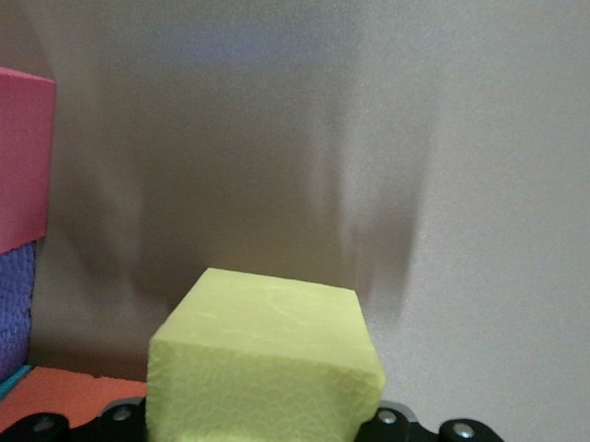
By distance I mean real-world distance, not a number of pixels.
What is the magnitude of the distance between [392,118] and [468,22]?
3.9cm

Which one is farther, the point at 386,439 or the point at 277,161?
the point at 277,161

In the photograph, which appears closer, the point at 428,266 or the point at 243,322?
the point at 243,322

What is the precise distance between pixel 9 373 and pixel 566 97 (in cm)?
23.7

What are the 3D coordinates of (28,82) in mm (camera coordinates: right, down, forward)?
(-86, -45, 130)

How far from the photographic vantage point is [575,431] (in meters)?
0.18

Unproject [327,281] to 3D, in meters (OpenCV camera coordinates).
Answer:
(0.013, 0.024, 0.161)

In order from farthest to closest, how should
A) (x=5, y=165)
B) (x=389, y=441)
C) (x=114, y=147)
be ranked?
1. (x=114, y=147)
2. (x=5, y=165)
3. (x=389, y=441)

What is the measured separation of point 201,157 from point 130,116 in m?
0.03

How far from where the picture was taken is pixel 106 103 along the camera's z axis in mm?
146

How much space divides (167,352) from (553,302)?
0.15 metres

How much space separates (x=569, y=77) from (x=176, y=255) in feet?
0.51

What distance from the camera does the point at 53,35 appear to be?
0.460 ft

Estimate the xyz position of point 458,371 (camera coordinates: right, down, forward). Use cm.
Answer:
(6.9, 6.4, 16.9)

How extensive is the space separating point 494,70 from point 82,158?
15.1 centimetres

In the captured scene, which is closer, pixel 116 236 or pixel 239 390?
pixel 239 390

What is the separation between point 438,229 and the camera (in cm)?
15.5

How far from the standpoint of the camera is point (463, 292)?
161mm

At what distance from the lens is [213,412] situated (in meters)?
0.10

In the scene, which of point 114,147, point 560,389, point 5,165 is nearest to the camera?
point 5,165

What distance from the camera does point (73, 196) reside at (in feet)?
0.51

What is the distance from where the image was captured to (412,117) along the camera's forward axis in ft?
0.47

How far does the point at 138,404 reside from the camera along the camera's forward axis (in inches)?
4.66
